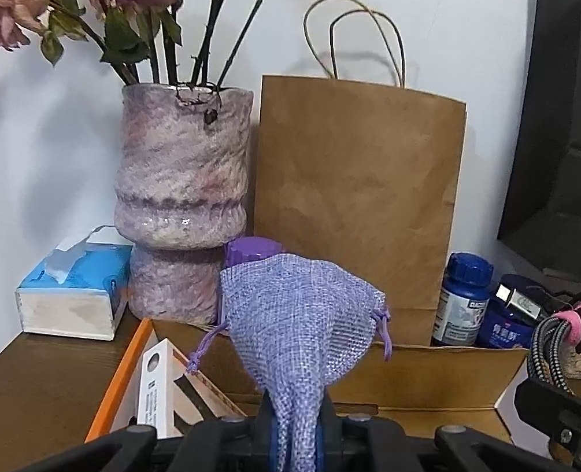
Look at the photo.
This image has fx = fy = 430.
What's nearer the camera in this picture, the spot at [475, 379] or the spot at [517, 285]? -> the spot at [475, 379]
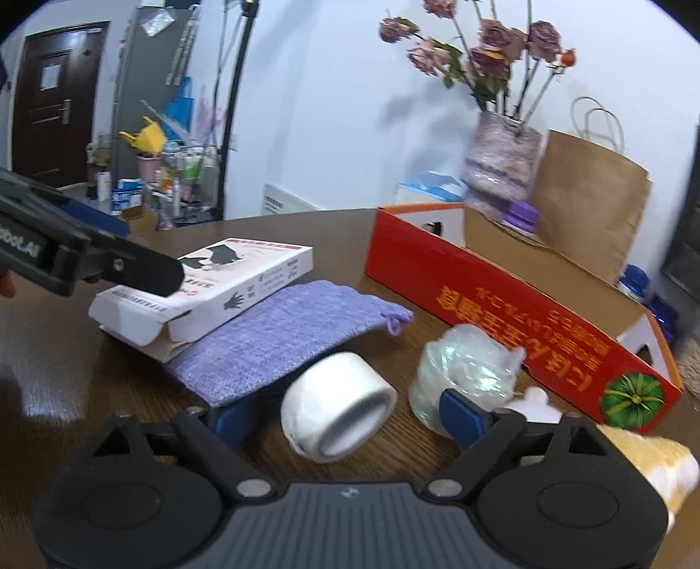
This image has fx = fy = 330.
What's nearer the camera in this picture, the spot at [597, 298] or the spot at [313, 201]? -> the spot at [597, 298]
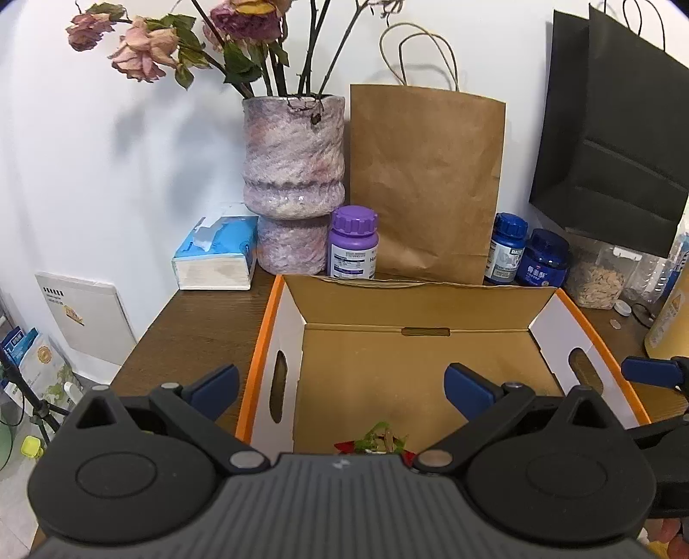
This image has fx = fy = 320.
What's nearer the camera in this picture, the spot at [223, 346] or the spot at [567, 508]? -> the spot at [567, 508]
